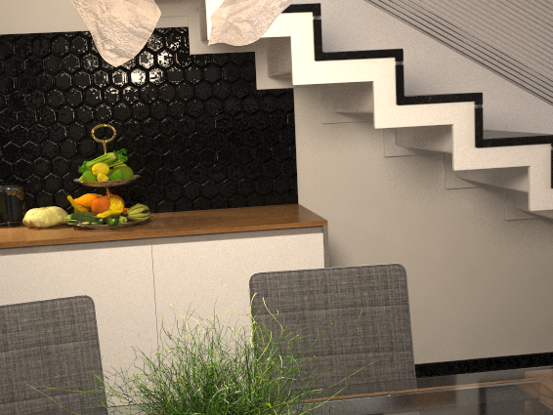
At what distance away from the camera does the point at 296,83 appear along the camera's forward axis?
3077 millimetres

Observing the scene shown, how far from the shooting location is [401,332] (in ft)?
7.65

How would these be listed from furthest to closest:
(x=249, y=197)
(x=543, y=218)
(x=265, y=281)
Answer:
(x=543, y=218) → (x=249, y=197) → (x=265, y=281)

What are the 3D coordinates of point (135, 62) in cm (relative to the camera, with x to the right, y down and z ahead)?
(-63, -64, 383)

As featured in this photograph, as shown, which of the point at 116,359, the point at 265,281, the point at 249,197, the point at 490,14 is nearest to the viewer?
the point at 265,281

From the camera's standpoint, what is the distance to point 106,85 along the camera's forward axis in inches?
150

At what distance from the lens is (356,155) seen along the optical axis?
4.07m

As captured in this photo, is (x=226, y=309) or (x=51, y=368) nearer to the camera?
(x=51, y=368)

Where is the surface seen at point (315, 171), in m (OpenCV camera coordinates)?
(0.18, -0.17, 4.04)

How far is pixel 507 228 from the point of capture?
4.24m

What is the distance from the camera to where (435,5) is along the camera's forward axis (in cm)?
307

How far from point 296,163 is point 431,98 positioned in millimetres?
987

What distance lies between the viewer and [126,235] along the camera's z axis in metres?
3.32

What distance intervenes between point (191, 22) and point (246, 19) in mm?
2489

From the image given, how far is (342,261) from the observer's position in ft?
13.5

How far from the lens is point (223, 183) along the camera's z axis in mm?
3958

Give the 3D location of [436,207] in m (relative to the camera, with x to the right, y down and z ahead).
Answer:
(0.76, 0.00, 4.17)

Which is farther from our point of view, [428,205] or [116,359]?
[428,205]

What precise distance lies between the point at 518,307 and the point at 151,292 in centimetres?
192

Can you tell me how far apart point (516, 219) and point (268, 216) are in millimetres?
1313

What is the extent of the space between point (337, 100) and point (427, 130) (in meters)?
0.47

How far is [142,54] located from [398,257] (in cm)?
153
